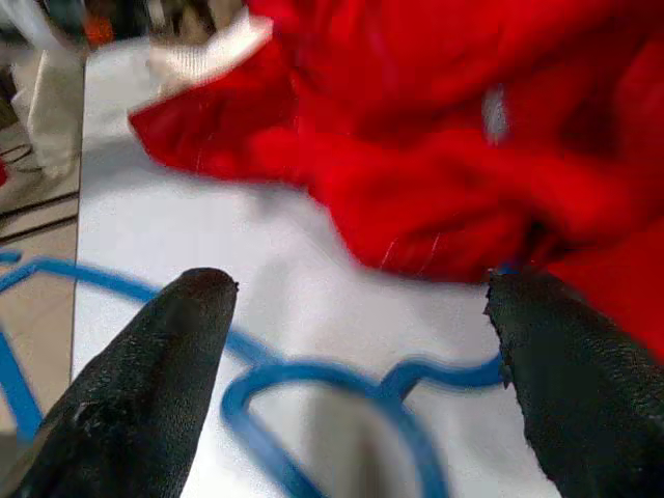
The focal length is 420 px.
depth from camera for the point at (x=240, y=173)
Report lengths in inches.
About 8.2 in.

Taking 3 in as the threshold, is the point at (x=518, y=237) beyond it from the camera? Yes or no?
Yes.

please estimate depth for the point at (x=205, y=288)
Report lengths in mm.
88 mm from the camera.

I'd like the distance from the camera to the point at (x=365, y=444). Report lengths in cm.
It's about 12.2 cm away.

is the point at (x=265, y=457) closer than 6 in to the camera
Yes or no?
Yes.

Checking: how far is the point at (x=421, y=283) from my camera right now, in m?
0.159 m, roughly.

